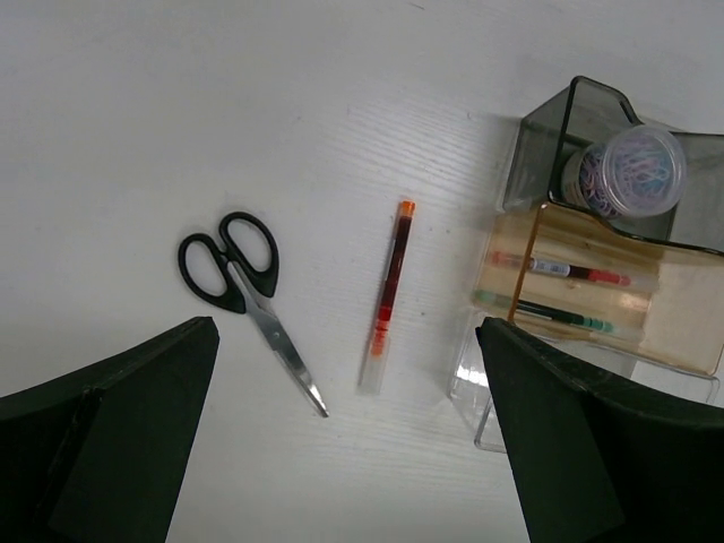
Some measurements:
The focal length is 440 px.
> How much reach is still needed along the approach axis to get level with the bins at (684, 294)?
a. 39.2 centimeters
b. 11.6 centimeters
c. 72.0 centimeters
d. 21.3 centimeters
b. 11.6 centimeters
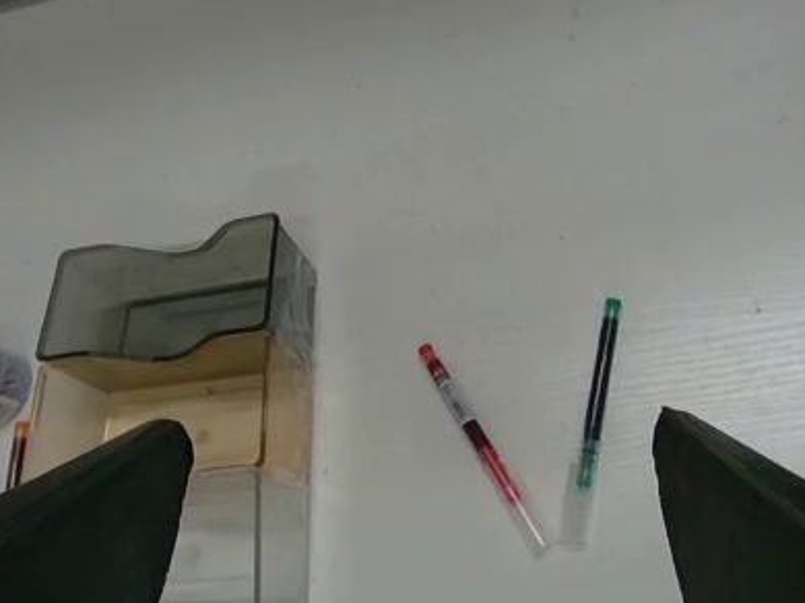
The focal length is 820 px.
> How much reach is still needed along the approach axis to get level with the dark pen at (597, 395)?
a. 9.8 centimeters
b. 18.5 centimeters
b. 18.5 centimeters
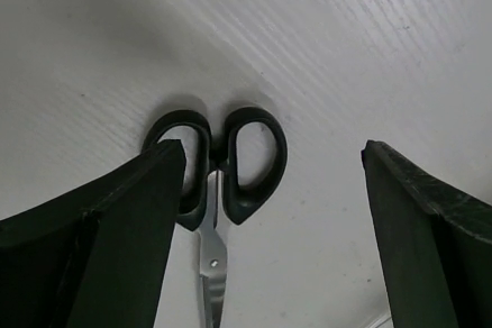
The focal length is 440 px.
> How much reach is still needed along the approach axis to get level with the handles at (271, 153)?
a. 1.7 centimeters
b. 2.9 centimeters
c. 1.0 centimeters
b. 2.9 centimeters
